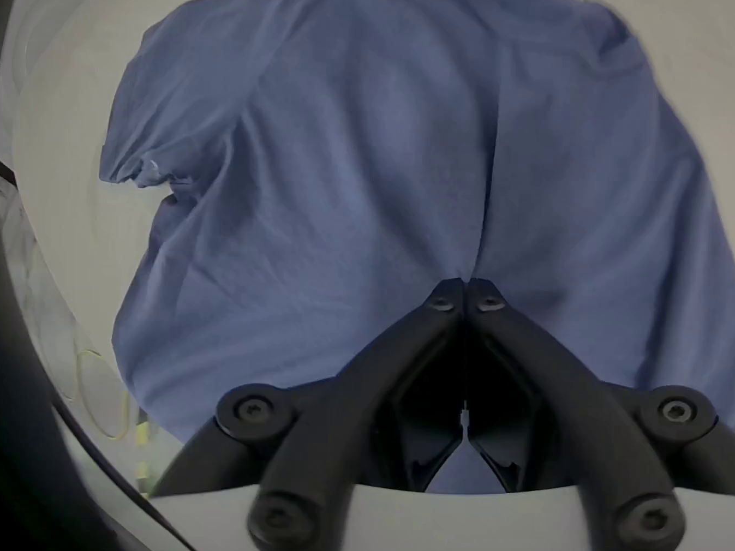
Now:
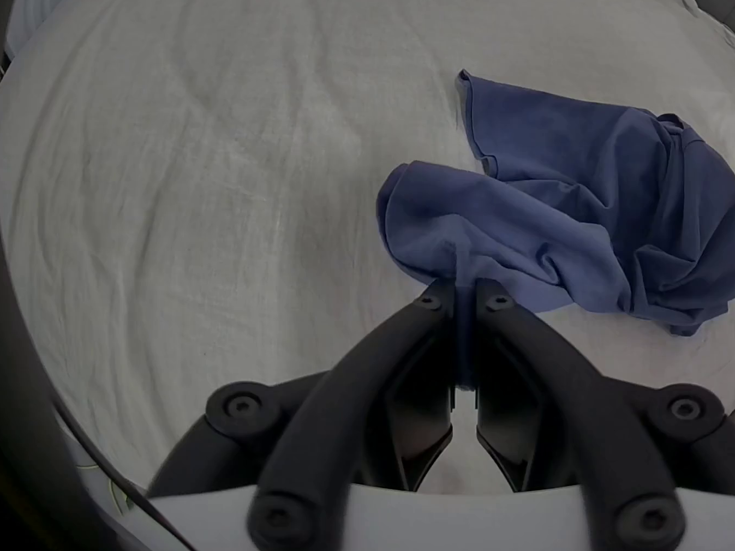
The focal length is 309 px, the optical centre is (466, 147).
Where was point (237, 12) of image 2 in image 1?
out of view
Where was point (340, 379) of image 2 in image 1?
on the gripper
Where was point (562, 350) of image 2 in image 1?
on the gripper
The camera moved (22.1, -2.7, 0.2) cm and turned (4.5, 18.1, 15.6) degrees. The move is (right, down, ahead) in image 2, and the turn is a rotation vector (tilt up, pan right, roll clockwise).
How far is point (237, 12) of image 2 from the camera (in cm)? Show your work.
In image 1: out of view, so can't triangulate
Estimated depth ≈ 30.0 cm
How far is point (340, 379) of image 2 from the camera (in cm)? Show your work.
In image 1: it moves with the camera, so can't triangulate
Estimated depth ≈ 5.2 cm
